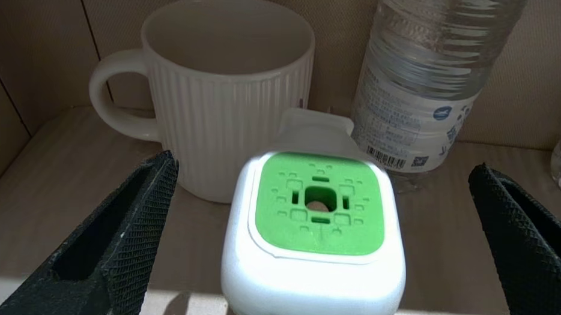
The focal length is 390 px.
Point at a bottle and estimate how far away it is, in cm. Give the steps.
Pixel: (435, 63)
Edge pixels: (373, 19), (486, 79)
Apparent size = √((486 − 373)² + (79 − 19)²) = 128 px
Actual size ≈ 6.8 cm
Depth = focal length × actual size ÷ apparent size = 390 × 6.8 ÷ 128 = 20.7 cm
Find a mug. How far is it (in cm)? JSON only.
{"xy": [224, 87], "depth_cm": 19.2}
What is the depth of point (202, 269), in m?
0.225
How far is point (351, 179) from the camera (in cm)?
11.6
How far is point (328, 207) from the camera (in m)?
0.116
